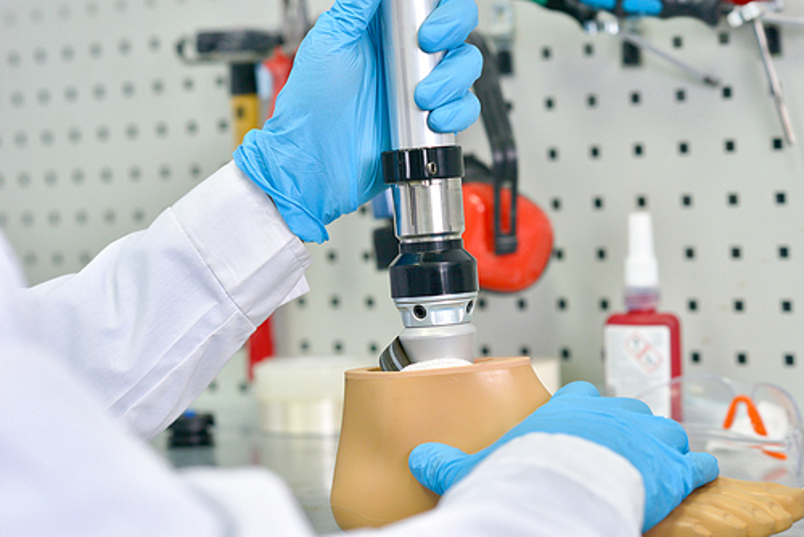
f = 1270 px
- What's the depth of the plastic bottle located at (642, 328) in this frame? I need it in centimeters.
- 98.3 cm
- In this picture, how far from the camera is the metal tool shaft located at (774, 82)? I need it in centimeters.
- 98.4 cm
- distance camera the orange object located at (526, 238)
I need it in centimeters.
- 101.0 cm
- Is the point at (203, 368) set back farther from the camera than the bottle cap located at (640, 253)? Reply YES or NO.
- NO
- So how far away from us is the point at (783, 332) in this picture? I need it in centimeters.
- 101.1 cm
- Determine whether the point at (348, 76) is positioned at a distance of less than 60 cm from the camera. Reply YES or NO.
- NO
